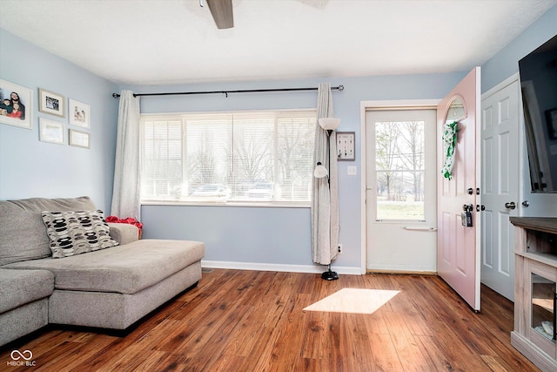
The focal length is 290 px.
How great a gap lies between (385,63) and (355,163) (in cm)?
116

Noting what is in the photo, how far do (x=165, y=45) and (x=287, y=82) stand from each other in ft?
4.92

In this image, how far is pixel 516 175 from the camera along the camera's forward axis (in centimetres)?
257

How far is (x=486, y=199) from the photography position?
301 cm

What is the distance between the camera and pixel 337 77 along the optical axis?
141 inches

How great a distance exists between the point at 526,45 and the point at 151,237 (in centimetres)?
455

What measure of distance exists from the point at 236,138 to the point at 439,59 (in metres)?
2.49

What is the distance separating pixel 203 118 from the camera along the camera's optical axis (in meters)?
3.87

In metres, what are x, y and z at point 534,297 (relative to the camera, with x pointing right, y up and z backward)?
(1.55, -0.67, -1.74)

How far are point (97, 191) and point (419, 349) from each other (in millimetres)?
3803

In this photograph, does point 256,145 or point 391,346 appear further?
point 256,145

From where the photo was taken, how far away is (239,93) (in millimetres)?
3775

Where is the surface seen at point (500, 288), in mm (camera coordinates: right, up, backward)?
(2156, -996, -2791)

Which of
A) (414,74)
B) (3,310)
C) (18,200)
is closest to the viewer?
(3,310)

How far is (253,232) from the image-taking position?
3734 millimetres

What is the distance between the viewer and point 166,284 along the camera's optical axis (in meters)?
2.49

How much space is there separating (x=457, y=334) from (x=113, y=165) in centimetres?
420

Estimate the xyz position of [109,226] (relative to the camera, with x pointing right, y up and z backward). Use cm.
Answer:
(-174, -41, -297)

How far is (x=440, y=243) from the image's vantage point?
10.9 feet

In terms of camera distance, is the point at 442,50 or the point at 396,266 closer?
the point at 442,50

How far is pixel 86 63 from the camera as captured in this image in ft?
10.7

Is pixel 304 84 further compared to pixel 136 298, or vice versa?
pixel 304 84

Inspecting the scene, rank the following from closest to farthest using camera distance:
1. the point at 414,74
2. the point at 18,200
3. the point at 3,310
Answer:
the point at 3,310 < the point at 18,200 < the point at 414,74
